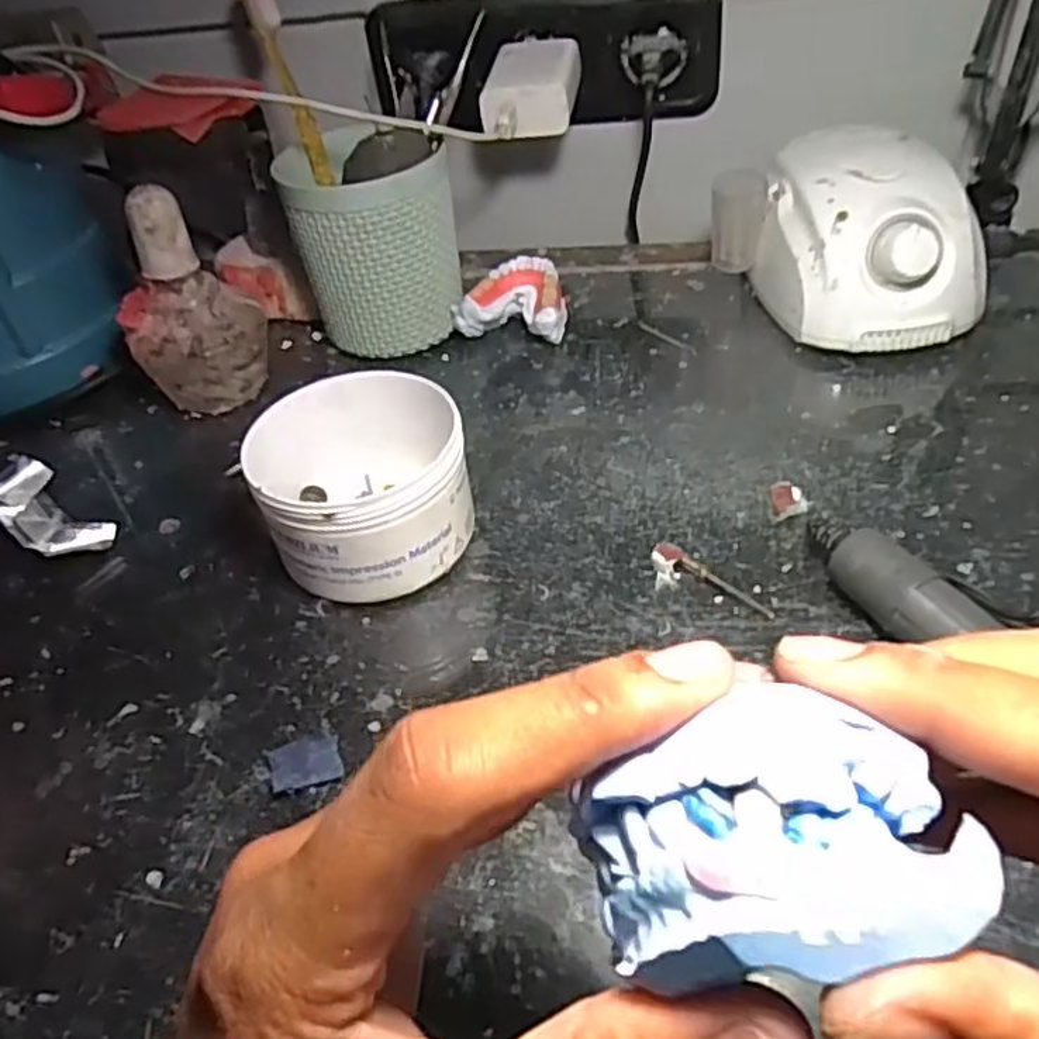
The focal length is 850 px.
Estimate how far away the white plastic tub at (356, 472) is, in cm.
38.3
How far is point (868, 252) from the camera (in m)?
0.443
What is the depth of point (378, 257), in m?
0.460
